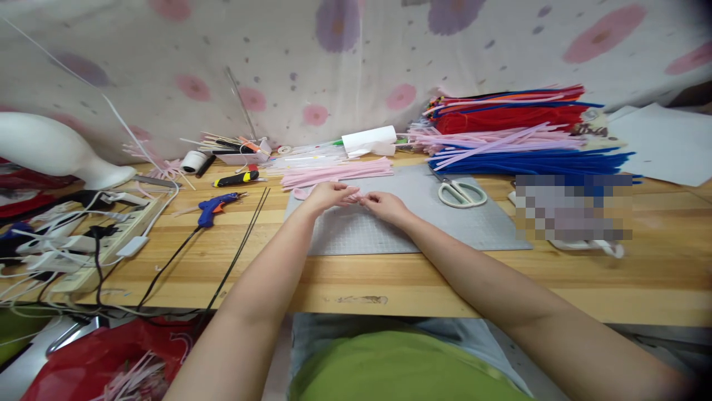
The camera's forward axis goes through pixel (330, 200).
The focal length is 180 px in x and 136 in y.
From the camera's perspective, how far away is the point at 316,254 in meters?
0.34

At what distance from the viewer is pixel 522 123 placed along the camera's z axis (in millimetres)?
413

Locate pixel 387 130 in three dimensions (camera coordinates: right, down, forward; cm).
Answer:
(16.1, -26.0, 49.6)

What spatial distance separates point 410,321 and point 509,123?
607mm

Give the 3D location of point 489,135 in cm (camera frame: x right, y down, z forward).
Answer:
(38.0, -20.5, 42.4)

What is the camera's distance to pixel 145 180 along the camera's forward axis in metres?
0.62

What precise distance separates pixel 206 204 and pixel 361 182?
16.29 inches

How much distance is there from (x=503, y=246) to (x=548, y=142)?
0.36m

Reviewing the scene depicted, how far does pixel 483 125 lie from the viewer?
423mm

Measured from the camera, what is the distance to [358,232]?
14.15 inches

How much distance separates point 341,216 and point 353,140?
313 mm

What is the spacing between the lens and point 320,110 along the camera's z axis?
0.50 meters

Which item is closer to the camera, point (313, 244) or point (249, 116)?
point (313, 244)

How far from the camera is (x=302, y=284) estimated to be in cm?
30.7

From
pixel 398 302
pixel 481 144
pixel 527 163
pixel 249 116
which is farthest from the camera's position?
pixel 249 116

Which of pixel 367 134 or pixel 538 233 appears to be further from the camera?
pixel 367 134

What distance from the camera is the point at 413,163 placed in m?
0.50

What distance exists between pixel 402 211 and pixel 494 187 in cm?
27.0

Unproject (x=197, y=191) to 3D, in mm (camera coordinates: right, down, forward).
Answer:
(-413, -38, 550)

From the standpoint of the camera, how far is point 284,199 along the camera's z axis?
1.525 feet

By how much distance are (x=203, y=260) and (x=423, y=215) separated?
0.48 meters

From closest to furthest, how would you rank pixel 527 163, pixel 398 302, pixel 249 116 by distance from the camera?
pixel 398 302, pixel 527 163, pixel 249 116
